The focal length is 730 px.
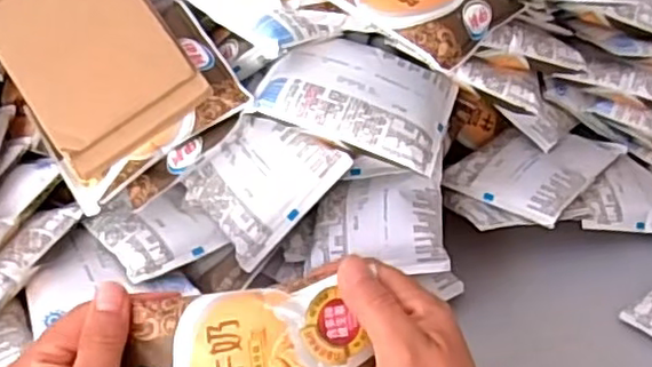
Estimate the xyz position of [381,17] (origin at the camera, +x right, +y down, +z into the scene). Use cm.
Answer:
(3.4, -10.2, 44.3)

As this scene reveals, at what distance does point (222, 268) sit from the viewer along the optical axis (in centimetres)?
50.2

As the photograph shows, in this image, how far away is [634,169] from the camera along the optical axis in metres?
0.581

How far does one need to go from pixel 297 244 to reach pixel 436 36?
17.5 cm

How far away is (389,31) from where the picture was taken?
44.1cm

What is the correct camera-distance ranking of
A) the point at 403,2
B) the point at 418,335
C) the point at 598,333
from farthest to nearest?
the point at 598,333
the point at 403,2
the point at 418,335

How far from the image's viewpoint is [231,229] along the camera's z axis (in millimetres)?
488

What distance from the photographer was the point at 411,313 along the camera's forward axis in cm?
35.7

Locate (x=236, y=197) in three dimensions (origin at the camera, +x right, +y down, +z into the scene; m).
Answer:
(-0.060, 0.009, 0.489)

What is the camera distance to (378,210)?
0.492m

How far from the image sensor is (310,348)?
36.0 cm

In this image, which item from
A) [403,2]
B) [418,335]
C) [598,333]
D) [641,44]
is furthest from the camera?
[641,44]

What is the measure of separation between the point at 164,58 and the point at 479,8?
8.08 inches

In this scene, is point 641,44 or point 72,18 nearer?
point 72,18

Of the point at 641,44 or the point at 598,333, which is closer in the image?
the point at 598,333

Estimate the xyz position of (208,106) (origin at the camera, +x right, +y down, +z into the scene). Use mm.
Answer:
(-77, -51, 484)

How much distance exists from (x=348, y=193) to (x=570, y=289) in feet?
0.577

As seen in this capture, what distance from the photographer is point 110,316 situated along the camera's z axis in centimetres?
35.3

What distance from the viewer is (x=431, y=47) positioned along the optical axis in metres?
0.431

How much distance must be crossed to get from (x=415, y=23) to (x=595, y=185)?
0.219m

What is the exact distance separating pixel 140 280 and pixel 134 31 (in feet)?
0.535

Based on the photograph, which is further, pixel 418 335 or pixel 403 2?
pixel 403 2

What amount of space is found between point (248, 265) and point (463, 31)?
0.206 meters
